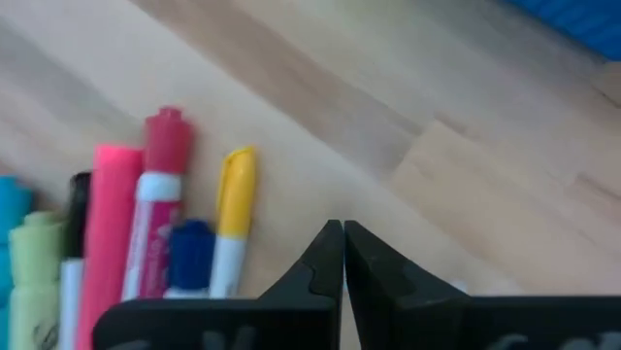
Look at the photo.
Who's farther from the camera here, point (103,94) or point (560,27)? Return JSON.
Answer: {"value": "point (103,94)"}
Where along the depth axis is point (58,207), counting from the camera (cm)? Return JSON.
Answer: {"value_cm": 14.7}
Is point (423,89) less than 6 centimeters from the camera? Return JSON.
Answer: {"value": false}
